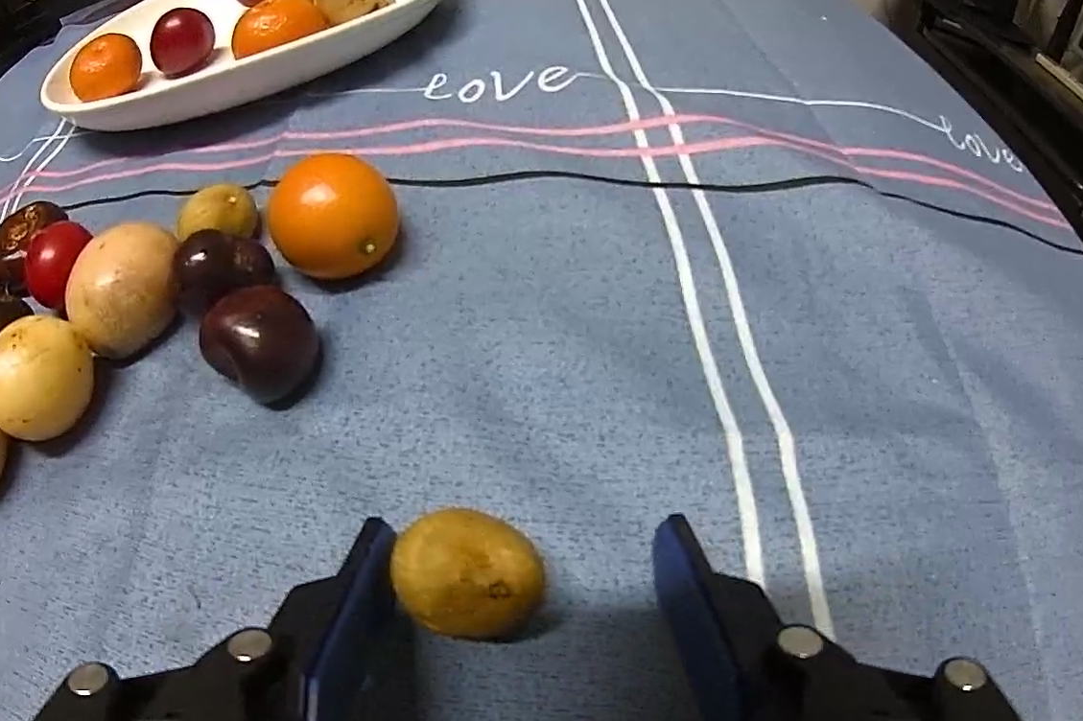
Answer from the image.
Q: The blue cloth seen at [536, 369] — depth, in mm? No need to be exact.
A: 148 mm
Q: The small yellow-brown fruit seen at [469, 572] width, in mm? No need to be exact.
A: 29 mm
Q: Which is closest to the camera between the small yellow-brown fruit seen at [469, 572] and the larger orange seen at [335, 218]?
A: the small yellow-brown fruit
Q: Please estimate how far the blue cloth seen at [536, 369] lies from the larger orange seen at [335, 218]. Measure in mm. No need to be exact.
A: 68 mm
